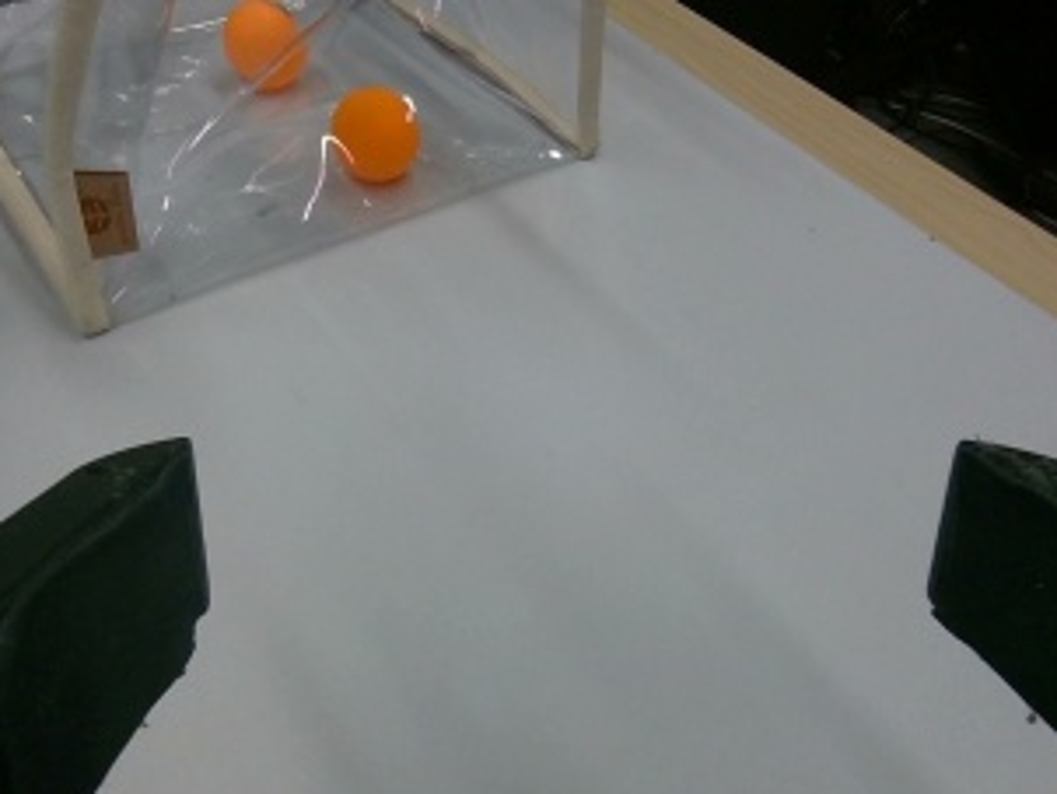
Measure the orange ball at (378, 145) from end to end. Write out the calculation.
Real span ≈ 4.0 cm
Opposite edges: (378, 89), (378, 183)
Span in the image = 183 - 89 = 94 px
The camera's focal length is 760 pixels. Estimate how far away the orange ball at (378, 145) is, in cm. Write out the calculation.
Distance = focal length · real span / span in the image = 760 · 4.0 / 94 = 32.3 cm
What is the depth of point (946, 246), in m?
0.360
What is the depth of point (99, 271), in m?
0.303
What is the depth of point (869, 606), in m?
0.242
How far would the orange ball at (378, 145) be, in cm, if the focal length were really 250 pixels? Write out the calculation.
Distance = focal length · real span / span in the image = 250 · 4.0 / 94 = 10.6 cm
